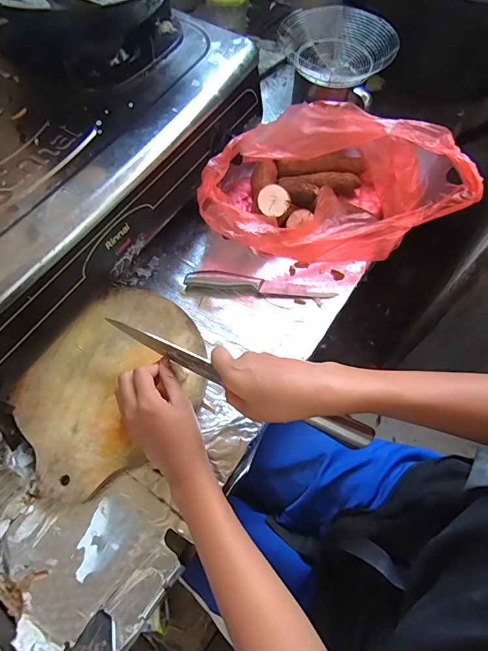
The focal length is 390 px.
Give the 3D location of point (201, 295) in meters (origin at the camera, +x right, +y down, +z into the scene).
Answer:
(-0.062, -0.044, 0.562)

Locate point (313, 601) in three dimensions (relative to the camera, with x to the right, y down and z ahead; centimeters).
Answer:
(7.9, 31.3, 43.9)

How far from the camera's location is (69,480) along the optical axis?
0.437m

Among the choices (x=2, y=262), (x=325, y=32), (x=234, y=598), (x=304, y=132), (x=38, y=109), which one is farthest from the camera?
(x=325, y=32)

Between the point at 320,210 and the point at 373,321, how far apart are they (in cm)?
72.7

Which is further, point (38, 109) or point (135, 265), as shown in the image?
point (135, 265)

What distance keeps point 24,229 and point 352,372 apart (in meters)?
0.361

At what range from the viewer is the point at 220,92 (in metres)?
0.522

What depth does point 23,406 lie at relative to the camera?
466 millimetres

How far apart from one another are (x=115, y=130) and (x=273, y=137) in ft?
0.696

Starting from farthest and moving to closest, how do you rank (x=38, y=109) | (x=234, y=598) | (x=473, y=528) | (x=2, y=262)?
(x=38, y=109) → (x=2, y=262) → (x=234, y=598) → (x=473, y=528)

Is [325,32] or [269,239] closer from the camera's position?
[269,239]

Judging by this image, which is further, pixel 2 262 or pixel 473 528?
pixel 2 262

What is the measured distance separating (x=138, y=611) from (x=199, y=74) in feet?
2.147

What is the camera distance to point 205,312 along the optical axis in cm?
55.2

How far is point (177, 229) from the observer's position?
60.3 centimetres

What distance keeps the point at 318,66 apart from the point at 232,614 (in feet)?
2.506

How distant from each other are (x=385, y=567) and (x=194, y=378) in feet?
0.925

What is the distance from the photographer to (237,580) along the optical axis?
1.128ft

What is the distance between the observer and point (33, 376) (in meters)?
0.482

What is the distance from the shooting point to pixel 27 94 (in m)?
0.489

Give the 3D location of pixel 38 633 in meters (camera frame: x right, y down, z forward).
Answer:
(-0.204, 0.306, 0.386)

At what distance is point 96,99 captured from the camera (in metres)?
0.491
